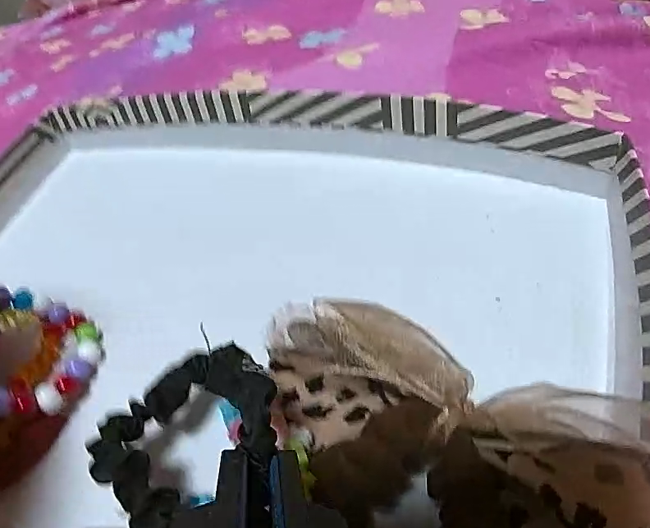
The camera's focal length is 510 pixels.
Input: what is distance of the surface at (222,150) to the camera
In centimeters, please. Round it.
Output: 27 cm
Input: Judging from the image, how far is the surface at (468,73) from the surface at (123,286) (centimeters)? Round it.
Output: 24 cm
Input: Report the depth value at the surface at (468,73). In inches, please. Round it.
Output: 12 in
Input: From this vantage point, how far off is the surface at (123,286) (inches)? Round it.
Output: 8 in
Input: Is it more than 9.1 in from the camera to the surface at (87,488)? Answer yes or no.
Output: no
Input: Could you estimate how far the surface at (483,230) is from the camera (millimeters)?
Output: 208 mm
